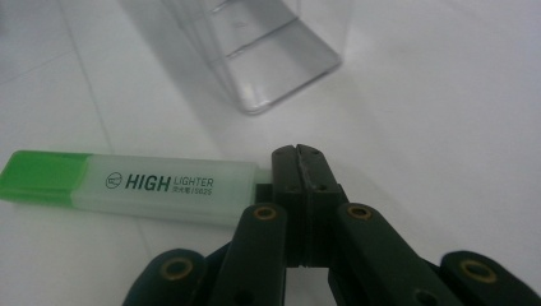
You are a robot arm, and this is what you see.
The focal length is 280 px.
1. Between the surface at (527,180) and the surface at (40,83), which is at greater depth?
surface at (40,83)
2. From where this photo was taken, how far away is the surface at (373,157) in centimeters? Just the number.
11.7
3. What depth would a depth sensor at the camera report for the surface at (434,226) in centimeters? Just the number.
10.2
4. Estimate, in the real 3D scene, the distance from the surface at (373,157) to the surface at (434,226). Answer in centimeters. Just the number.
3.4
5. ok so the surface at (341,83) and the surface at (489,226), which one is further away from the camera in this shot
surface at (341,83)
6. Work out how far the surface at (32,133) is from the camera's viewpoint. Answer in centimeters. Just the number.
14.6
